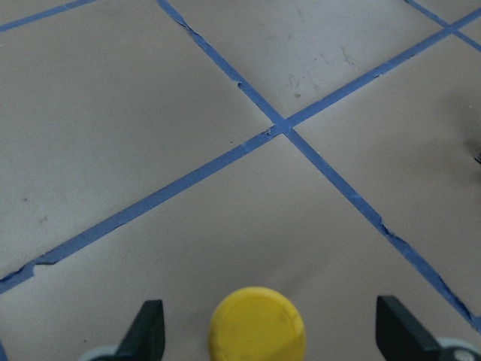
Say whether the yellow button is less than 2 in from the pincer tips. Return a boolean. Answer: true
